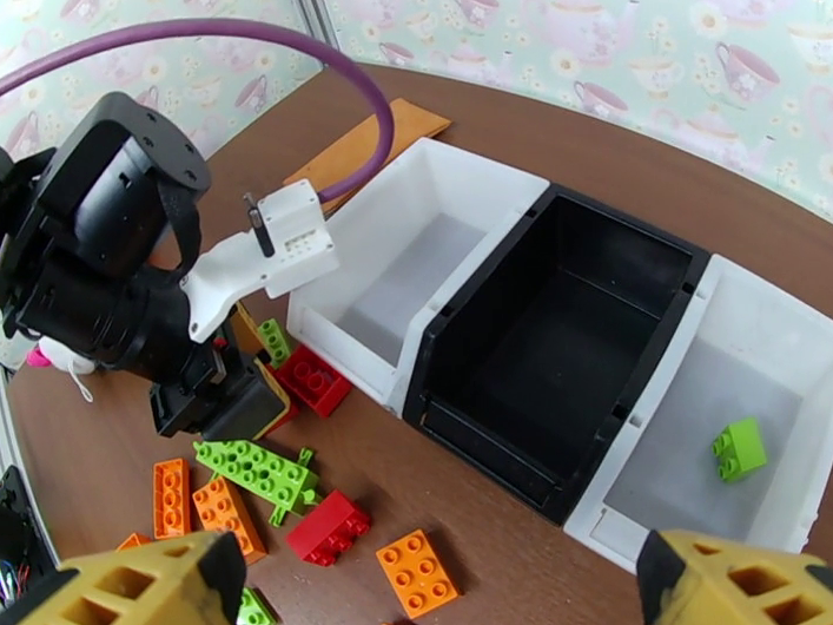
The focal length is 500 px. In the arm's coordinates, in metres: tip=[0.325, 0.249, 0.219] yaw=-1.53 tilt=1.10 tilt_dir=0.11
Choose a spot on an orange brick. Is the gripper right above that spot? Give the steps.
Orange brick: pixel (422, 586)
Going straight down, the gripper lands at: (506, 604)
Error right in the picture ≈ -0.048 m
Error up in the picture ≈ 0.011 m
Picture right, in the arm's axes = (cos(yaw), sin(yaw)) = (cos(-1.53), sin(-1.53)) = (0.041, -0.999)
Picture up, in the arm's axes = (-sin(yaw), cos(yaw)) = (0.999, 0.041)
Move = error right × picture right + error up × picture up = -0.048 × (0.041, -0.999) + 0.011 × (0.999, 0.041) = (0.009, 0.048) m
Target = tip + move = (0.325, 0.249) + (0.009, 0.048) = (0.334, 0.297) m
Distance to move = √(0.009² + 0.048²) = 0.049 m
Lined up (within 0.02 m)? 0.049 ≥ 0.02, so no
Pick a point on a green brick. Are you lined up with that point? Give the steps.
Green brick: pixel (282, 481)
Going straight down, the gripper lands at: (506, 604)
Error right in the picture ≈ -0.146 m
Error up in the picture ≈ 0.078 m
Picture right, in the arm's axes = (cos(yaw), sin(yaw)) = (cos(-1.53), sin(-1.53)) = (0.041, -0.999)
Picture up, in the arm's axes = (-sin(yaw), cos(yaw)) = (0.999, 0.041)
Move = error right × picture right + error up × picture up = -0.146 × (0.041, -0.999) + 0.078 × (0.999, 0.041) = (0.072, 0.149) m
Target = tip + move = (0.325, 0.249) + (0.072, 0.149) = (0.397, 0.398) m
Distance to move = √(0.072² + 0.149²) = 0.165 m
Lined up (within 0.02 m)? 0.165 ≥ 0.02, so no
